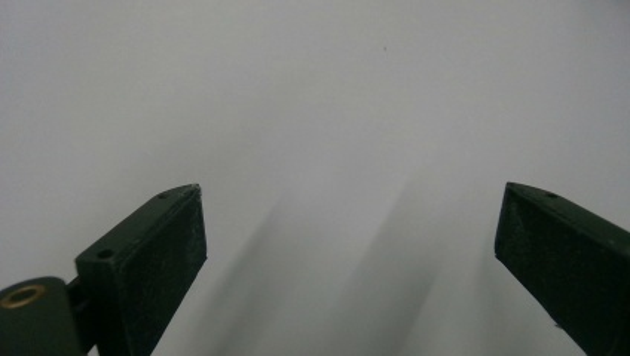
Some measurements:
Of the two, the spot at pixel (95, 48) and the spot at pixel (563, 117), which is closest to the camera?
spot at pixel (563, 117)
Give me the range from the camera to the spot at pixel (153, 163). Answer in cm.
14.1
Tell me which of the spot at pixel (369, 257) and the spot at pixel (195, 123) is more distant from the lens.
spot at pixel (195, 123)
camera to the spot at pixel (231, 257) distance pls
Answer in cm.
12.1
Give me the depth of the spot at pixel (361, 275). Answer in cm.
11.8
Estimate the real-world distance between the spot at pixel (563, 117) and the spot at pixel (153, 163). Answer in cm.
18.8
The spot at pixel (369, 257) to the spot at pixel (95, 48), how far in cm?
18.4
